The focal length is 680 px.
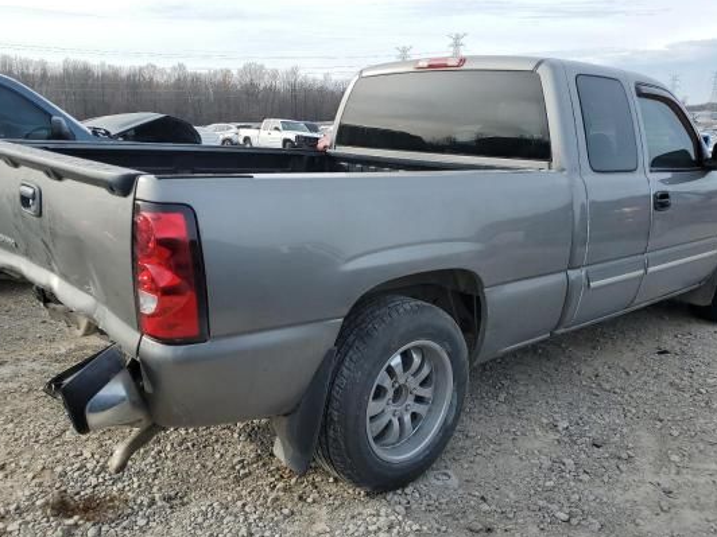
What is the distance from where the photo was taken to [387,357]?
2.71 meters

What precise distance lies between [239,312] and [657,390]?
9.57 ft

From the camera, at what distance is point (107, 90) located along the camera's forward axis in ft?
246

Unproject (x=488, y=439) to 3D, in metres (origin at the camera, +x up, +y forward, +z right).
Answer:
(-0.86, 3.40, 0.66)

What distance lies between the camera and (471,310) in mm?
3283

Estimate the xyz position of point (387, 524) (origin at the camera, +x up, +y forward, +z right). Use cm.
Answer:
(-102, 267, 12)

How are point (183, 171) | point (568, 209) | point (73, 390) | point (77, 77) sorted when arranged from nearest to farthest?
point (73, 390)
point (568, 209)
point (183, 171)
point (77, 77)

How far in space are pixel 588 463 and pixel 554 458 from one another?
0.16 meters

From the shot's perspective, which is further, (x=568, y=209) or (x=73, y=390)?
(x=568, y=209)

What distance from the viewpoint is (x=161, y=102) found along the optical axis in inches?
2933

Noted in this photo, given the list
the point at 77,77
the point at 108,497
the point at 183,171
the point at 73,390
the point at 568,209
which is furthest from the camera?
the point at 77,77

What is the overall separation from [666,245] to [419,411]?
222cm

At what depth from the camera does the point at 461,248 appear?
9.54 ft

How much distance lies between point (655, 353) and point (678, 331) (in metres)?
0.63

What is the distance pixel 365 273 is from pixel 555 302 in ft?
4.47

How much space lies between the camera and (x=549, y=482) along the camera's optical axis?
9.89 ft

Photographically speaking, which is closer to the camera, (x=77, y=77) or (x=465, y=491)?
(x=465, y=491)

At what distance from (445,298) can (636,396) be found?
1532 mm

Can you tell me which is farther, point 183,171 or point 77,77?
point 77,77

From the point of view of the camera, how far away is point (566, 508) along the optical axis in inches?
111

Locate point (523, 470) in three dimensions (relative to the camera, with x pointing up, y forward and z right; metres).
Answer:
(-0.94, 3.11, 0.77)

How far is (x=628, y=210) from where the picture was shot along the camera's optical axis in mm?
3810

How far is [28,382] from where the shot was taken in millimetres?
3728
